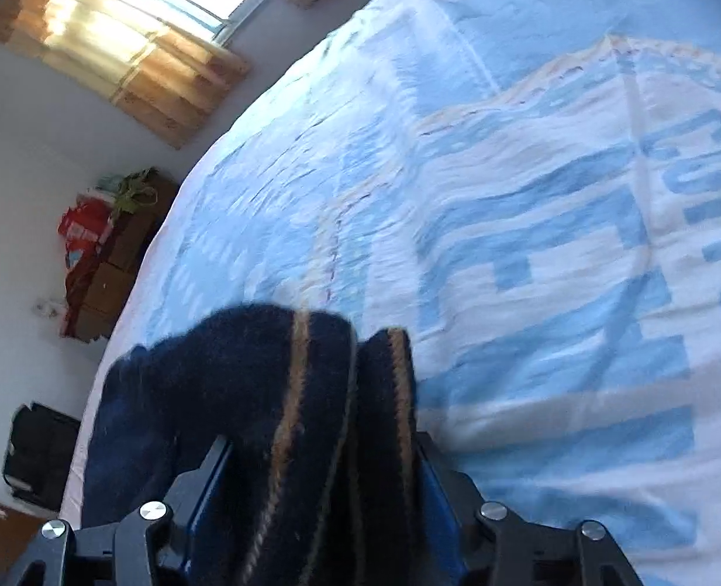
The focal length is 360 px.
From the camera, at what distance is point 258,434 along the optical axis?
3.68 inches

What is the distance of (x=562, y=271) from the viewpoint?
97 millimetres

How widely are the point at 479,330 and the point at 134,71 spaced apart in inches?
88.18

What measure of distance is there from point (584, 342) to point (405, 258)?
0.267 ft

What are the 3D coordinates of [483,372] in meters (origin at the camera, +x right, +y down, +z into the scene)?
(0.037, 0.022, 0.100)

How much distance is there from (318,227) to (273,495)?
16.2cm

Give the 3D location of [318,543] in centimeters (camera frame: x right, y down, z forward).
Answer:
(-1.0, 6.5, 7.7)

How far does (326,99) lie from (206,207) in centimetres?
28.5

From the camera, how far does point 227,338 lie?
11.7cm

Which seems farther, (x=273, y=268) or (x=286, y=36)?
(x=286, y=36)

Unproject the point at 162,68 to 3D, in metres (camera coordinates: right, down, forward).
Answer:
(-1.010, -1.281, 1.454)

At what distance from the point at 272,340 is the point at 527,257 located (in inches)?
3.39

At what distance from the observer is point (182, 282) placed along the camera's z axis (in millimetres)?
416

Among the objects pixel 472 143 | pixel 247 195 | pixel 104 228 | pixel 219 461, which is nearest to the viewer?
pixel 219 461

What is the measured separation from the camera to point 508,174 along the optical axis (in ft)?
0.426

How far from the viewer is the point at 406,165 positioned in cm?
18.2

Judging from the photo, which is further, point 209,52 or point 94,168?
point 94,168

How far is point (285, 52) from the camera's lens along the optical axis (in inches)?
58.09

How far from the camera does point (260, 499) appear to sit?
81 millimetres

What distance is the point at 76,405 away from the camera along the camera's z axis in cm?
166.1

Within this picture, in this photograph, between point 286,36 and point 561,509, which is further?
point 286,36

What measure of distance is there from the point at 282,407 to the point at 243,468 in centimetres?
2.2

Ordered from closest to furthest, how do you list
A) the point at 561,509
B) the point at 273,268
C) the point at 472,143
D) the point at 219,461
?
1. the point at 561,509
2. the point at 219,461
3. the point at 472,143
4. the point at 273,268
